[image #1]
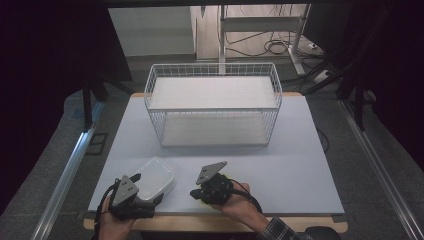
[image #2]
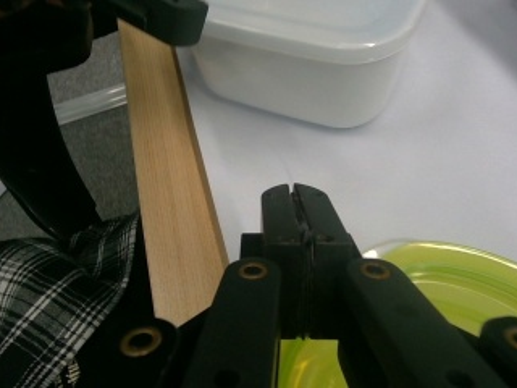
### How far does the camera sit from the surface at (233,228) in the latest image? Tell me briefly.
It's 184 millimeters away.

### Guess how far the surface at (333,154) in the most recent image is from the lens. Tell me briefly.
The camera is 198 millimeters from the surface at (333,154) in the most recent image.

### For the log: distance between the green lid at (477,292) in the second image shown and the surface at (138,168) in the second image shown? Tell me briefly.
roughly 204 millimeters

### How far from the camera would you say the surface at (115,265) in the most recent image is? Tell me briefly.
Depth: 291 millimeters.

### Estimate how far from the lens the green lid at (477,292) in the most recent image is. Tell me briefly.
It's 142 millimeters away.

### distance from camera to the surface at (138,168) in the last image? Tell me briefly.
Approximately 238 millimeters.

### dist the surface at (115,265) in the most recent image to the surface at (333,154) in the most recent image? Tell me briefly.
About 203 millimeters, straight-line.

